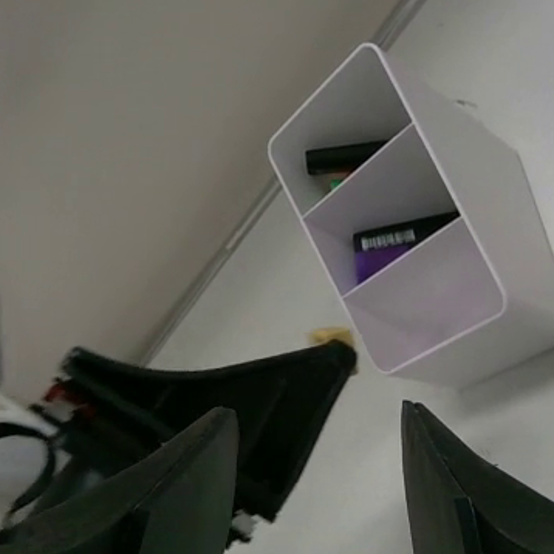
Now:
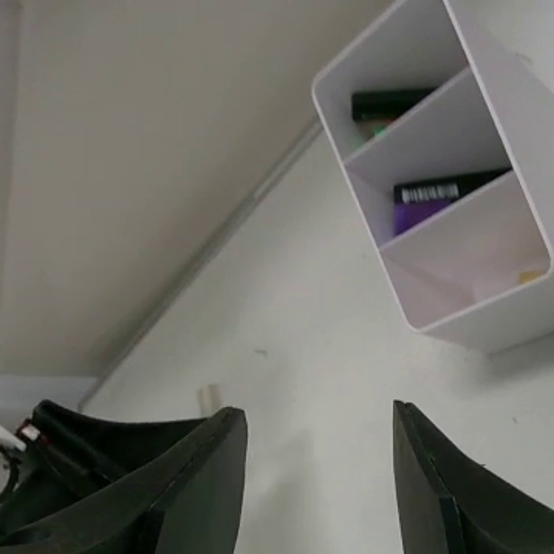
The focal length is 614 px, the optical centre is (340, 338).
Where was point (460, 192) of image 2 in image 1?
[417, 237]
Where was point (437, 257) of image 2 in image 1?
[399, 301]
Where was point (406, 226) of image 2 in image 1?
[367, 273]
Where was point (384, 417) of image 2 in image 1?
[364, 457]
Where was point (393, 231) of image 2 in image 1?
[356, 278]
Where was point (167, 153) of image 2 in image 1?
[137, 214]
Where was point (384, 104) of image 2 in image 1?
[337, 159]
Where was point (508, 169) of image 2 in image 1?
[460, 211]
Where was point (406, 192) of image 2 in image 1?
[365, 240]
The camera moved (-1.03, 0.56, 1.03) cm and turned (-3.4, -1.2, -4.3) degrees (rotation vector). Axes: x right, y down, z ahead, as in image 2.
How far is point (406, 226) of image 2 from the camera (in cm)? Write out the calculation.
In image 1: (367, 273)
Lens distortion: small
With the camera's turn undone = (367, 273) rotated by (3.4, 1.2, 4.3) degrees = (386, 239)
Parallax in x = 386 - 406 = -20 px
Pixels from centre = 386 - 340 = 46 px
Depth = (focal length * move right - pixels from centre * move ahead) / parallax = (614 * (-1.03) - 46 * 1.03) / (-20) = (-632.42 - 47.38) / (-20) = -679.8 / (-20) = 34.0 cm
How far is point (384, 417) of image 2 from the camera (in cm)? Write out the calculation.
In image 1: (364, 457)
Lens distortion: small
With the camera's turn undone = (364, 457) rotated by (3.4, 1.2, 4.3) degrees = (369, 422)
Parallax in x = 369 - 384 = -15 px
Pixels from centre = 369 - 340 = 29 px
Depth = (focal length * move right - pixels from centre * move ahead) / parallax = (614 * (-1.03) - 29 * 1.03) / (-15) = (-632.42 - 29.87) / (-15) = -662.29 / (-15) = 44.2 cm
